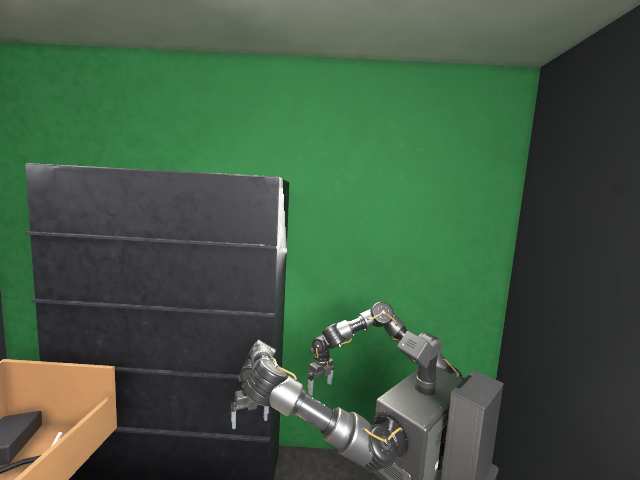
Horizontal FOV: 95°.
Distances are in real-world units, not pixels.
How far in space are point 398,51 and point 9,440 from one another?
8.076ft

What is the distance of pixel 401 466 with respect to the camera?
0.90 m

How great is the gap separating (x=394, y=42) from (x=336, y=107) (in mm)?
445

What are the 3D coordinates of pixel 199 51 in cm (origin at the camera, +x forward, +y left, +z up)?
(175.6, 72.6, 113.6)

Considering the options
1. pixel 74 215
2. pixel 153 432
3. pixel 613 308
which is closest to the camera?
pixel 613 308

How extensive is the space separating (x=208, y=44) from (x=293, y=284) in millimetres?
1513

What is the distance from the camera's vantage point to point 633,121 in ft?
3.86

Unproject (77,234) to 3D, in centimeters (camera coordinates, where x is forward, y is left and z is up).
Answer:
(144.4, 120.1, 2.7)

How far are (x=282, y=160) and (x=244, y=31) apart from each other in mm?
684

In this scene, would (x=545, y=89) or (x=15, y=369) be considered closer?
(x=15, y=369)

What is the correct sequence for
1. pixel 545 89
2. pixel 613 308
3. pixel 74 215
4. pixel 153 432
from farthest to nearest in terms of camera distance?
pixel 545 89, pixel 153 432, pixel 74 215, pixel 613 308

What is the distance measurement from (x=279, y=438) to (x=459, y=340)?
4.711 ft

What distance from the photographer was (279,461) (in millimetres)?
1956

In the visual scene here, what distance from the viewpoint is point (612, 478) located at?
117.9 centimetres

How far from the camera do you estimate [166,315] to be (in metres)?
1.50

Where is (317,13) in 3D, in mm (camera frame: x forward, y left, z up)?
(1344, 12, 1045)

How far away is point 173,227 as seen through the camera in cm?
144.2

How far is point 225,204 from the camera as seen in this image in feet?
4.66

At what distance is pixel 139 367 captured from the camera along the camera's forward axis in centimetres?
154.3

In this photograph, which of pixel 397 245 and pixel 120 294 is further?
pixel 397 245

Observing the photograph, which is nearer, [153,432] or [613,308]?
[613,308]

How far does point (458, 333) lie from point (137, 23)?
2590 mm

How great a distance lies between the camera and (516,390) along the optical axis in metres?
1.77
